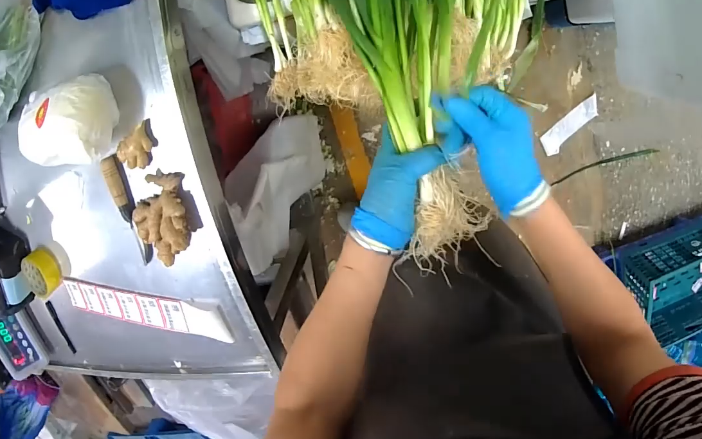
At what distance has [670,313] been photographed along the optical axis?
124.6 cm

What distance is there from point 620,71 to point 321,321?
0.651m

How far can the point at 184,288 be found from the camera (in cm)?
61.9

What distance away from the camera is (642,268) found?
1110 millimetres

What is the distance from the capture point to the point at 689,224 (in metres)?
1.176

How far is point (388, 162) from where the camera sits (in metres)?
0.402

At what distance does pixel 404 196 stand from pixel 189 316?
457 millimetres

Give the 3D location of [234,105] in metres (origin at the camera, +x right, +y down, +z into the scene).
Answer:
(-0.341, -0.314, 1.063)

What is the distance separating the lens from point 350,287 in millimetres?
394

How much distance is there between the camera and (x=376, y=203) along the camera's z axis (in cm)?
39.6

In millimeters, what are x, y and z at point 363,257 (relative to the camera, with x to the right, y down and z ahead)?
(12, 39, 401)

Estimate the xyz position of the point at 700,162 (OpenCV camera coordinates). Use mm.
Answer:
(1464, -219, 1177)

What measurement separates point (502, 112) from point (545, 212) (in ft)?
0.359

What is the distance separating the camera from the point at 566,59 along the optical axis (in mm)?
1117

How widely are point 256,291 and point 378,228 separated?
31.5cm

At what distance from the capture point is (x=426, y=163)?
390 mm
